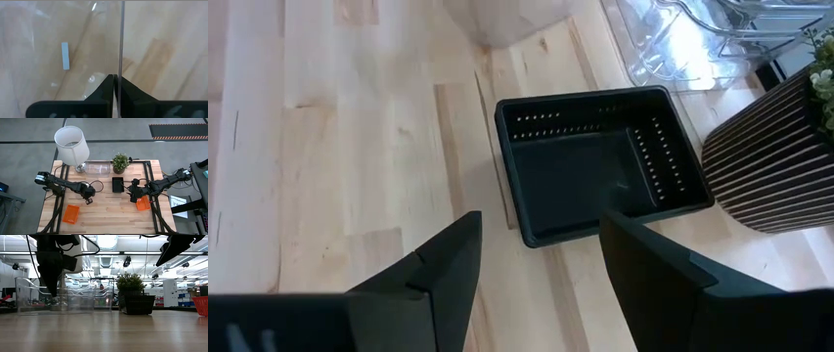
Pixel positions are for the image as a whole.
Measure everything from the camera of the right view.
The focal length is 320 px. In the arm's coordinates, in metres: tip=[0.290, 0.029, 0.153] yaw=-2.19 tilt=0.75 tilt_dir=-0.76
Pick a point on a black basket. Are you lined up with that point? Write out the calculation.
Black basket: at (600, 160)
Where the gripper would land if lowered vertically: (505, 271)
Error right in the image: about 0.086 m
Error up in the image: about 0.100 m
Image right, in the arm's axes = (cos(yaw), sin(yaw)) = (cos(-2.19), sin(-2.19)) = (-0.580, -0.814)
Image up, in the arm's axes = (-sin(yaw), cos(yaw)) = (0.814, -0.580)
Move = error right * image right + error up * image up = 0.086 * (-0.580, -0.814) + 0.100 * (0.814, -0.580) = (0.032, -0.128) m
New position = tip + move = (0.290, 0.029) + (0.032, -0.128) = (0.322, -0.099) m
Distance to move = sqrt(0.032^2 + (-0.128)^2) = 0.132 m
Lined up (within 0.02 m)? 0.132 >= 0.02, so no
